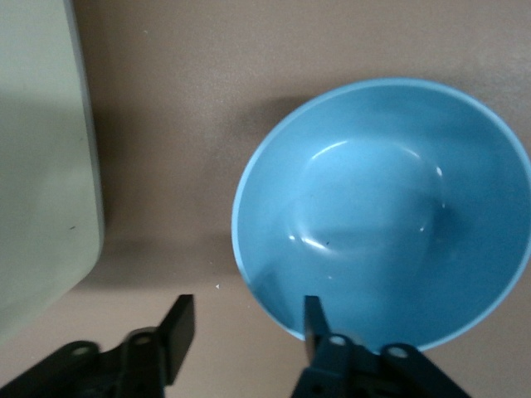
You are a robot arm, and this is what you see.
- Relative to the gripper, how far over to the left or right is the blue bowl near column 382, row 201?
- 3.0 in right, roughly.
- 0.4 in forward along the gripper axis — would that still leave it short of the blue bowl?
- yep
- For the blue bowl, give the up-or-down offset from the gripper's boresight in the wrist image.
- That's 2.4 in up, gripper frame.
